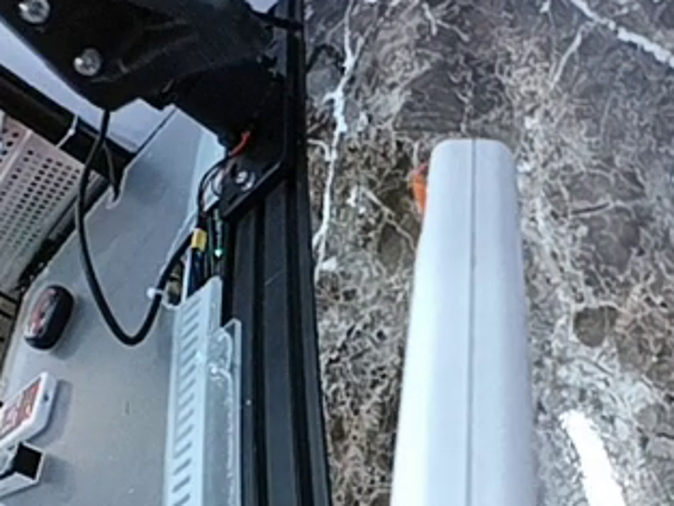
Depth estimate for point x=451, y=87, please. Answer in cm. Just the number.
37.9

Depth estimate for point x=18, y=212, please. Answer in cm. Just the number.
88.5

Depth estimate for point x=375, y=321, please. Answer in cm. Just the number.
32.5

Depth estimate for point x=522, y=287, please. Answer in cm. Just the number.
10.4

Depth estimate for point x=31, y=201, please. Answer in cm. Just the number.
87.9

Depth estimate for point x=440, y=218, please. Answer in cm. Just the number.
11.5

